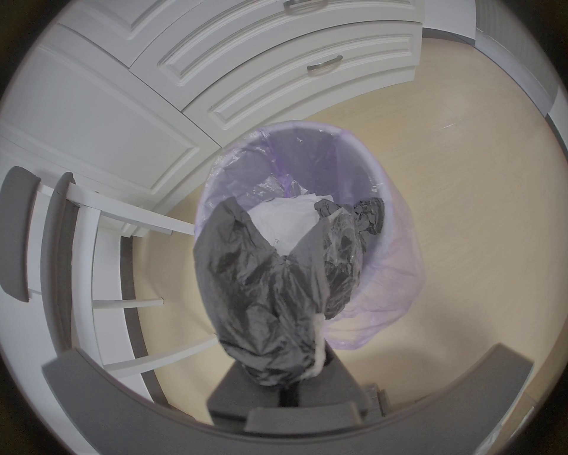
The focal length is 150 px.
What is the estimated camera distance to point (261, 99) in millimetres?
358

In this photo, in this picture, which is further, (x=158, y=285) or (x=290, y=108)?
(x=158, y=285)

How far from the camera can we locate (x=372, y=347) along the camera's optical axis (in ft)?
0.870

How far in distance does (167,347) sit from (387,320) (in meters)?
0.912

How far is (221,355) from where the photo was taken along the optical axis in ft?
1.309

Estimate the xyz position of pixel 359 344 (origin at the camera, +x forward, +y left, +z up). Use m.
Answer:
(0.271, -0.167, -0.259)

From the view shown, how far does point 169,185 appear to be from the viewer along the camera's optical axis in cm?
51.0

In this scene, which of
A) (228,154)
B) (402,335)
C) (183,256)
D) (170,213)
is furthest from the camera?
(170,213)

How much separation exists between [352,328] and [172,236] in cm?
77.2

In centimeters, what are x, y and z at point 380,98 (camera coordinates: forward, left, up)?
(36.9, -32.3, 43.4)

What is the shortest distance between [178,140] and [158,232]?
556mm

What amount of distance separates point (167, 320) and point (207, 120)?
82.6 centimetres

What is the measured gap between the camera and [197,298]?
486 millimetres

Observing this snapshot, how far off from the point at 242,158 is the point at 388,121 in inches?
18.00

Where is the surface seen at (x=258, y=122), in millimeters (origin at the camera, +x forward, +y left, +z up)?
(429, 84, 333)

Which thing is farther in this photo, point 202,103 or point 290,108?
point 290,108

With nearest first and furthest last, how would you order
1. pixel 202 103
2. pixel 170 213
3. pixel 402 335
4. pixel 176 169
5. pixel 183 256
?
pixel 402 335 < pixel 202 103 < pixel 176 169 < pixel 183 256 < pixel 170 213

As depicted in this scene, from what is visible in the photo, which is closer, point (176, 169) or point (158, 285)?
point (176, 169)

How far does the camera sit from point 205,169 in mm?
535

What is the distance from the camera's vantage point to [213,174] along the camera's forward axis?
0.195 m

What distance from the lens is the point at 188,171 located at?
1.625ft

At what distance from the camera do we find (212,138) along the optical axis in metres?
0.418

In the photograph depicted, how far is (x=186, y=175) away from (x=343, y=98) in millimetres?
634
